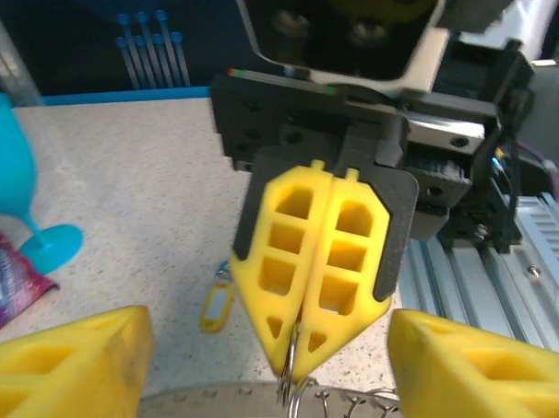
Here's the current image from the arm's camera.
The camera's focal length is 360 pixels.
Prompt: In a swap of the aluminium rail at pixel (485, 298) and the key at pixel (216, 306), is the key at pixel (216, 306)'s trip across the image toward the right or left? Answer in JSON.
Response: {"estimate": "right"}

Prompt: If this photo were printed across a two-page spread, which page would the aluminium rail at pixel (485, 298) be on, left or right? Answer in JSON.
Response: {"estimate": "right"}

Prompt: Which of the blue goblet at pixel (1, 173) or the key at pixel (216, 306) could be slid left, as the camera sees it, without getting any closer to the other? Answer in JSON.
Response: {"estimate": "the blue goblet"}

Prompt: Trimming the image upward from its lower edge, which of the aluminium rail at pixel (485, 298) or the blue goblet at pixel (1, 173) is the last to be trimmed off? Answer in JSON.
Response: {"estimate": "the blue goblet"}

